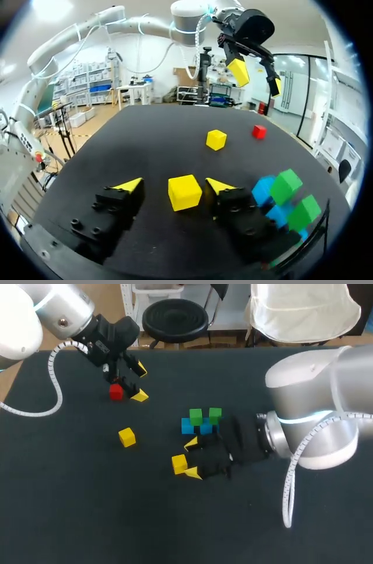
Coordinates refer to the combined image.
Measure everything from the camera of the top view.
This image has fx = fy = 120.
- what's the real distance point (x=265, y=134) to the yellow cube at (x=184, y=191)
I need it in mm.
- 352 millimeters
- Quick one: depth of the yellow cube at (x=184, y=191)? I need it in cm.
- 11.9 centimeters
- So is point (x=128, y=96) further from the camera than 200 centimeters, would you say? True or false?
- true
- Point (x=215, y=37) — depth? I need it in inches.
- 126.4 inches
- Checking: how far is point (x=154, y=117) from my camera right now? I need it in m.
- 0.402 meters
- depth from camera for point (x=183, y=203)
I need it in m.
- 0.118 meters
